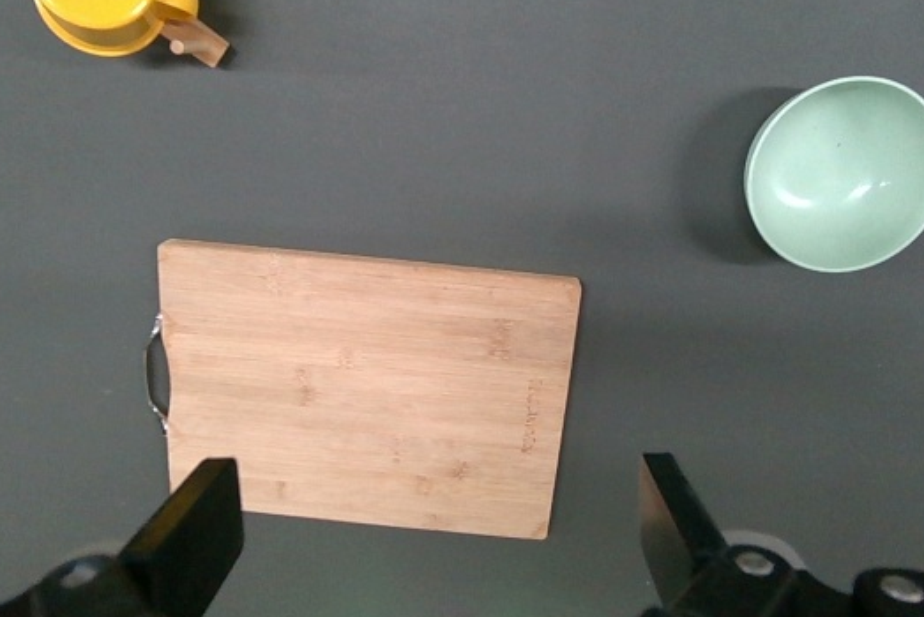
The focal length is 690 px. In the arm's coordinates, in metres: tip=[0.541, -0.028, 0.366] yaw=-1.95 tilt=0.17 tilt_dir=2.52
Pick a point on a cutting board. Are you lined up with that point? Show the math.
Cutting board: pixel (377, 391)
Where the gripper would land: (491, 202)
Error right in the image ≈ -0.095 m
Error up in the image ≈ -0.152 m
Image right, in the arm's axes = (cos(yaw), sin(yaw)) = (cos(-1.95), sin(-1.95)) = (-0.370, -0.929)
Image up, in the arm's axes = (-sin(yaw), cos(yaw)) = (0.929, -0.370)
Move = error right × image right + error up × image up = -0.095 × (-0.370, -0.929) + (-0.152) × (0.929, -0.370) = (-0.106, 0.144) m
Target = tip + move = (0.541, -0.028) + (-0.106, 0.144) = (0.435, 0.116) m
Distance to move = √((-0.106)² + 0.144²) = 0.179 m
Lined up (within 0.02 m)? 0.179 ≥ 0.02, so no
